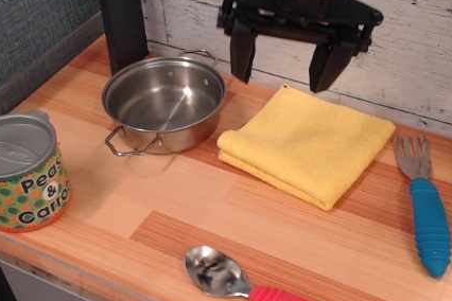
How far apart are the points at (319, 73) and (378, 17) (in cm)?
5.7
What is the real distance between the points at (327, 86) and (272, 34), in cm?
5.7
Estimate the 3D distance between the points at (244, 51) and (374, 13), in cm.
8.5
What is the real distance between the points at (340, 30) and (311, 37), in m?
0.019
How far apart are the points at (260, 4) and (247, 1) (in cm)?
0.8
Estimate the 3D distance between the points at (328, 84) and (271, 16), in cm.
6.3
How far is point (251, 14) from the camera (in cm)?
40.3
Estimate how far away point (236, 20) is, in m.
0.407
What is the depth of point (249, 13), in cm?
40.3
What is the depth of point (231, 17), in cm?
40.8
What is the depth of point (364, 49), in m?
0.426
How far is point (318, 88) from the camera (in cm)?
44.9
